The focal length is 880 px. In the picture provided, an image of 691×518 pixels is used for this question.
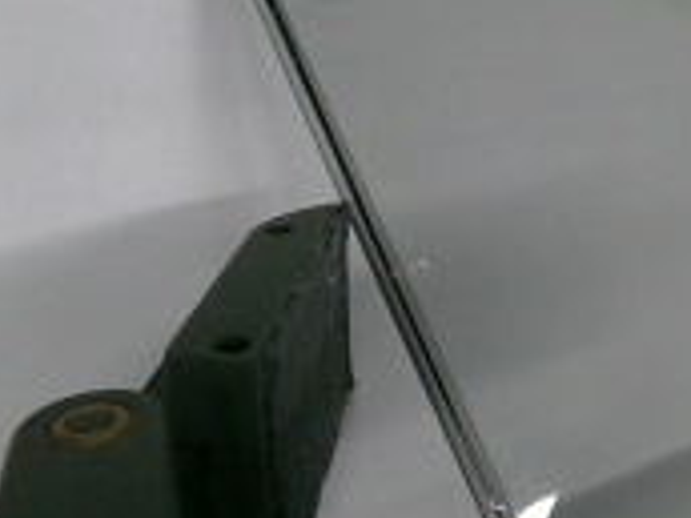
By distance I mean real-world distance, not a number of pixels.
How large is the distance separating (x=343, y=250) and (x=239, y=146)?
26 millimetres

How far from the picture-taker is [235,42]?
122 mm

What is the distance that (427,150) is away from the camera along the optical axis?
0.128 meters

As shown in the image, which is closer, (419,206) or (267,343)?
(267,343)

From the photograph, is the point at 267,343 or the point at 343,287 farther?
the point at 343,287

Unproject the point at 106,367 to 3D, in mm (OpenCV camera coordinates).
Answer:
(-27, 13, 107)

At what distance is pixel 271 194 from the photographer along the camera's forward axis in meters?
0.118

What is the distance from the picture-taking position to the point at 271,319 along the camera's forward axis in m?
0.075

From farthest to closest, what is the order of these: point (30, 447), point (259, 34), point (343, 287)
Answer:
1. point (259, 34)
2. point (343, 287)
3. point (30, 447)

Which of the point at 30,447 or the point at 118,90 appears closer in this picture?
the point at 30,447

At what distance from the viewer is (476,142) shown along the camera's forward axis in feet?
0.430

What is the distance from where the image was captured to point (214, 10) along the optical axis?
122 mm

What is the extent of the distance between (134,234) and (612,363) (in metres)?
0.071

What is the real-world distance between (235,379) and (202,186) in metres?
0.051

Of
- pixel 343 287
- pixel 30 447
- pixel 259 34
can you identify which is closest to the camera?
pixel 30 447

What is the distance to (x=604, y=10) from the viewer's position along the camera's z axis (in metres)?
0.146

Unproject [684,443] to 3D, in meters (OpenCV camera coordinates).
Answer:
(0.054, 0.029, 0.131)

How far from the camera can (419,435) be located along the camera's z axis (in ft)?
0.386

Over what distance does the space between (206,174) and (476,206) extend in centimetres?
3.9

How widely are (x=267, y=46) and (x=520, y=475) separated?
0.227 ft

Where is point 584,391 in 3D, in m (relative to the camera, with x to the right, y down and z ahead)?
(0.036, 0.020, 0.128)

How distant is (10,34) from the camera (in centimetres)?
11.2
